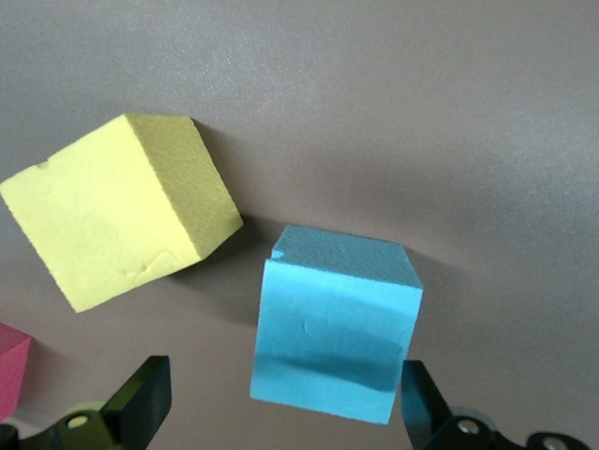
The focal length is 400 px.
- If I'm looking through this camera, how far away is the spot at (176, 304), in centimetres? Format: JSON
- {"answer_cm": 22.4}
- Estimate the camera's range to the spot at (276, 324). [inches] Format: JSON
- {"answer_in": 6.0}
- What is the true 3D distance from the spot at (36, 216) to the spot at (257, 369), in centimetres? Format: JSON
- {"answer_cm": 10.5}
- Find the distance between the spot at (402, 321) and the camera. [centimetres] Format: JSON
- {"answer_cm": 14.5}
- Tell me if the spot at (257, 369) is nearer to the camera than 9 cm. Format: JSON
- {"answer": false}
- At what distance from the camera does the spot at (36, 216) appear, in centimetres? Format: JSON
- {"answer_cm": 15.6}
